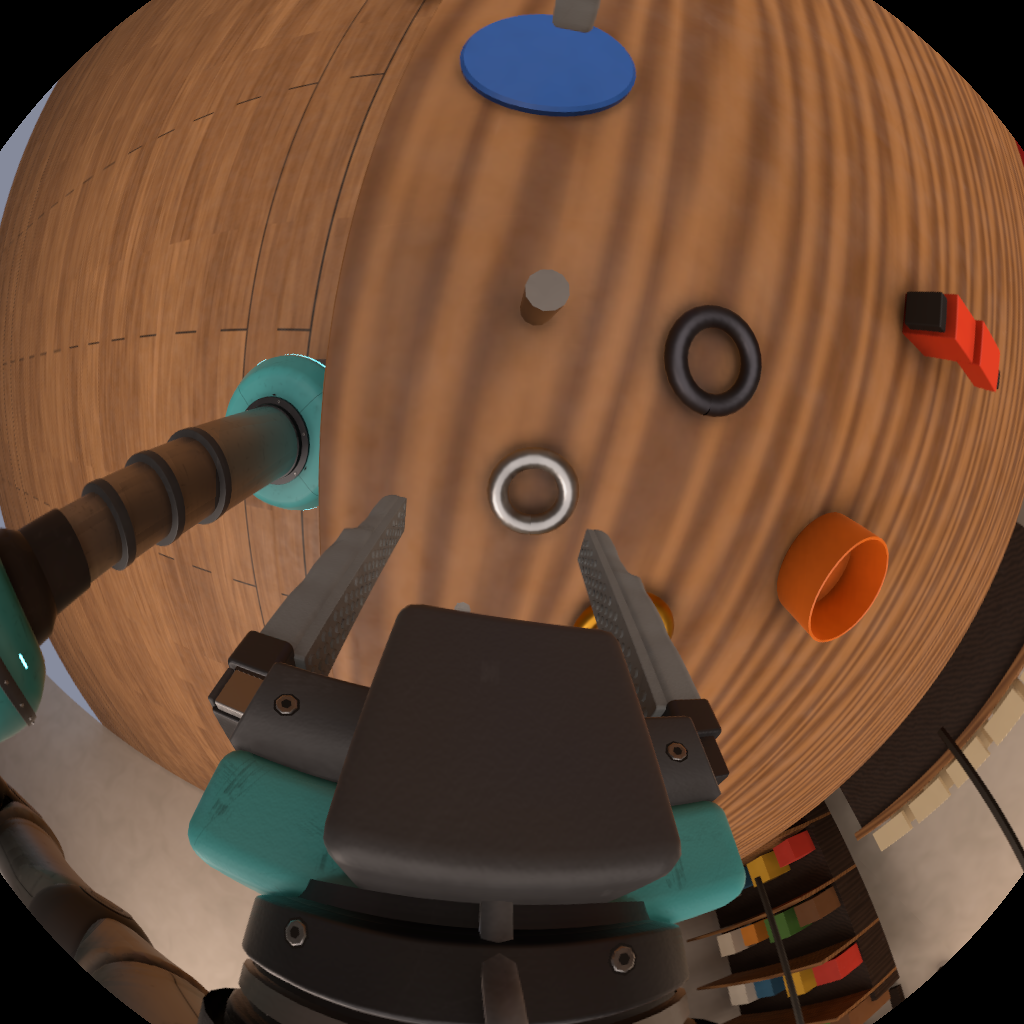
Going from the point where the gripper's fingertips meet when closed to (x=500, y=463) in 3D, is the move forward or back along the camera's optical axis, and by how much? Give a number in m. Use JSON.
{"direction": "forward", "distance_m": 0.063}

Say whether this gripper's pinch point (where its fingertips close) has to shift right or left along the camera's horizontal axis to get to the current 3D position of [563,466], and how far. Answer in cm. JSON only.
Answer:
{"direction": "right", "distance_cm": 4.0}

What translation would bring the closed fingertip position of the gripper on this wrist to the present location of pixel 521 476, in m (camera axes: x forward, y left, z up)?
(0.077, -0.014, 0.031)

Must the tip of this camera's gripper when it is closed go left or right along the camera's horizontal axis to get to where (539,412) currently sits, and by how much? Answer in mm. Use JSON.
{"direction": "right", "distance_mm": 25}

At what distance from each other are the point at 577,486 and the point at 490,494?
2.18 inches

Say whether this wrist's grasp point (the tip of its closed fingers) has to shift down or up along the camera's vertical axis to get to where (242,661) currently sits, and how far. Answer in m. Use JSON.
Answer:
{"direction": "down", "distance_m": 0.023}

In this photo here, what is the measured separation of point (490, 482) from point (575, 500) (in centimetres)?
5.5

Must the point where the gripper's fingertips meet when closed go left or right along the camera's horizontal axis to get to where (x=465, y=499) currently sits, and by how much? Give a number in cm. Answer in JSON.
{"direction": "left", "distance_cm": 2.3}

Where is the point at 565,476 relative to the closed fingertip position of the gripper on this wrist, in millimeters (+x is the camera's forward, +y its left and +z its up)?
(63, -41, 30)

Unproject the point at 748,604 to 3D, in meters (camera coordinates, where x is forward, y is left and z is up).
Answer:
(0.293, -0.217, -0.085)

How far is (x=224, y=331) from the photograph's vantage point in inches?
36.17

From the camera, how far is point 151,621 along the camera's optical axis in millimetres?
1416

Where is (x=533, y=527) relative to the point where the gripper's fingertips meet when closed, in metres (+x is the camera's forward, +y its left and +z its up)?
(0.076, -0.022, -0.002)

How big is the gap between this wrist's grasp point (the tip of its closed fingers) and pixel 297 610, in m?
0.099

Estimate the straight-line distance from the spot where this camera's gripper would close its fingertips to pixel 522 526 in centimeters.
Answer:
7.7

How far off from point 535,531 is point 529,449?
5.4 cm

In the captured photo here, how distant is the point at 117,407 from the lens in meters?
0.969

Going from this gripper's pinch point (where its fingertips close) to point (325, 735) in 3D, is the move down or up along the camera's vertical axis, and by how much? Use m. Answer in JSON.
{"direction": "down", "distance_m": 0.026}

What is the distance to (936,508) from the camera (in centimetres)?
26.1

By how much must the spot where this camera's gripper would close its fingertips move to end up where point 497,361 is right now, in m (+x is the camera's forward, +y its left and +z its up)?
(0.049, 0.001, 0.099)
